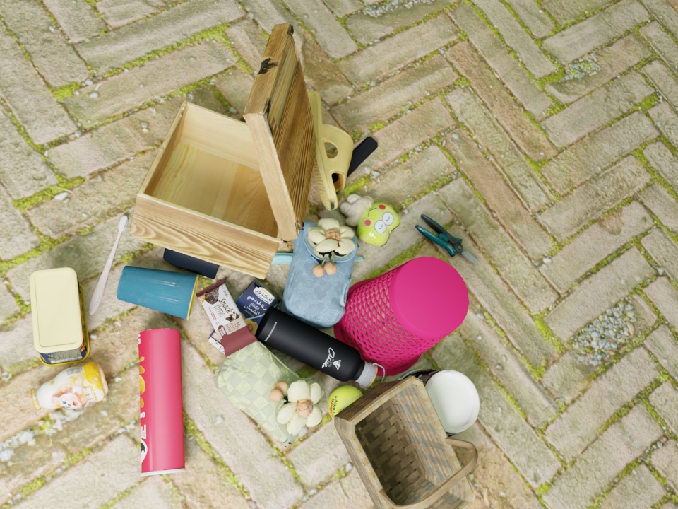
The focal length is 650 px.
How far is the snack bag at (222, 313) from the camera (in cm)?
107.8
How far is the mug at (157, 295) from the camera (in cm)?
107.9
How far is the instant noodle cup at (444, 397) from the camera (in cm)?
112.4
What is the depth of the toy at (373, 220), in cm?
124.1
